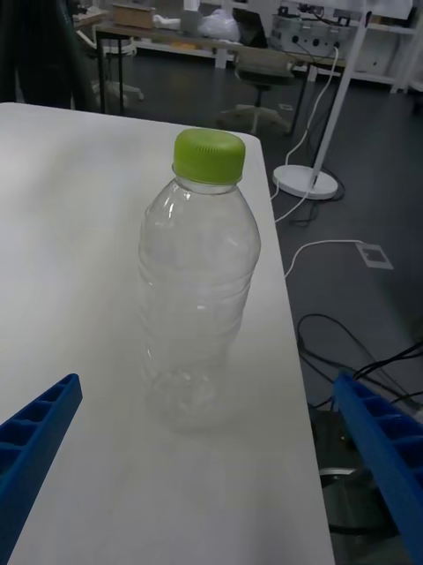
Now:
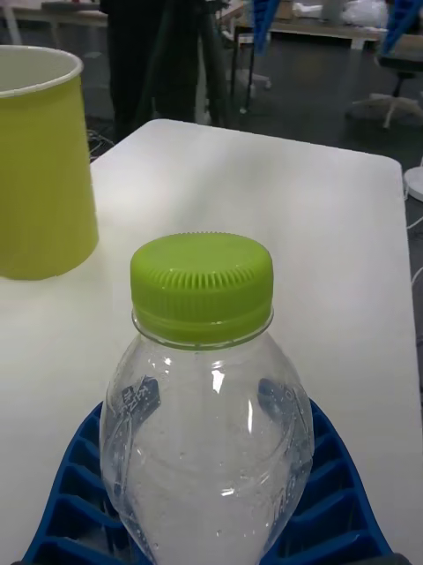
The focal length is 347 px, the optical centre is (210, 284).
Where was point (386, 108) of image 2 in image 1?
[251, 116]
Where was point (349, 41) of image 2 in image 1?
[213, 60]
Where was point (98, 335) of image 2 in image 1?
out of view
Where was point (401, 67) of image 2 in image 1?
[258, 80]
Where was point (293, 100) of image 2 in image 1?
[166, 110]
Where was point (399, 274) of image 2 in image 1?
[267, 224]
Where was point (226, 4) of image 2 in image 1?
[84, 10]
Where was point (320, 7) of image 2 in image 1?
[179, 20]
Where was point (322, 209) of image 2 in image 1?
hidden
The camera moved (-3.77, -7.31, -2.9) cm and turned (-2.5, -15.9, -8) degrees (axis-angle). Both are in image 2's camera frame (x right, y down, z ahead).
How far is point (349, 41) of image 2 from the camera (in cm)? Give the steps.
Same point in image 1: (213, 60)
Lens distortion: small
Without the rotation = (213, 60) rotated by (2.5, 15.9, 8) degrees = (349, 34)
Shift in y = 34 - 41 = -7 px, too small to triangulate
Depth ~ 505.4 cm
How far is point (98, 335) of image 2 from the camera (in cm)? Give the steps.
Same point in image 1: out of view, so can't triangulate
Depth ~ 39.7 cm
